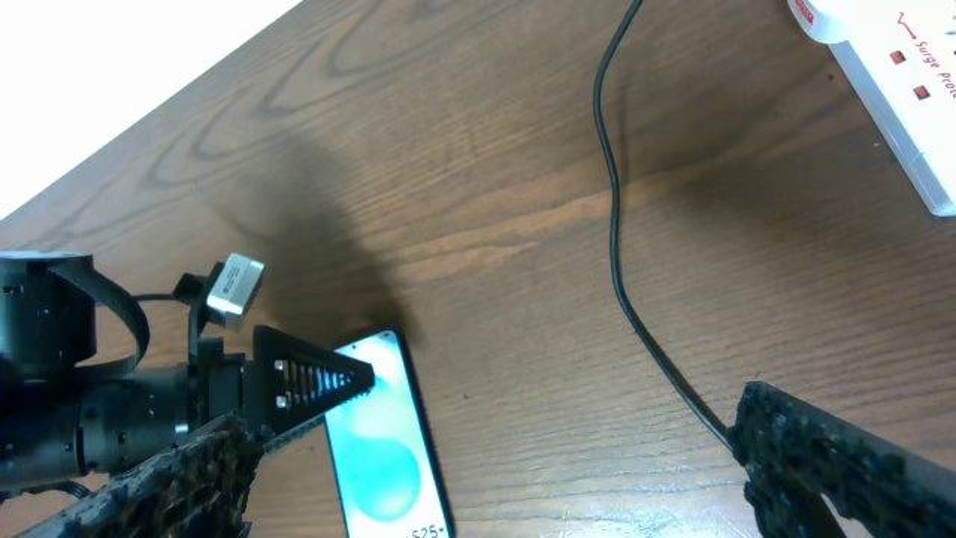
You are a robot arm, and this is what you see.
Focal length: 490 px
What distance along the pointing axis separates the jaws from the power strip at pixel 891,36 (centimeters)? 19.9 centimeters
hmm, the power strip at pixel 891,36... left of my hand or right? right
